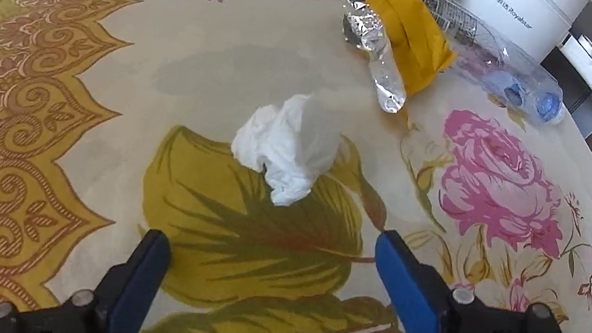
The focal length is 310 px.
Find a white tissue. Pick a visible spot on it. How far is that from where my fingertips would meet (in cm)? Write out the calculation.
Where the fingertips would meet: at (270, 234), depth: about 13.1 cm
White tissue: at (294, 140), depth: about 12.0 cm
Forward = object depth - fingertip depth = 12.0 - 13.1 = -1.1 cm
Right of the fingertips: about 0.9 cm
Down from the fingertips: about -4.0 cm
Distance = sqrt(forward^2 + right^2 + down^2) = sqrt((-1.1)^2 + 0.9^2 + (-4.0)^2) = 4.2 cm
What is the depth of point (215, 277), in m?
0.115
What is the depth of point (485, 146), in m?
0.199
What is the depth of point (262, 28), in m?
0.213
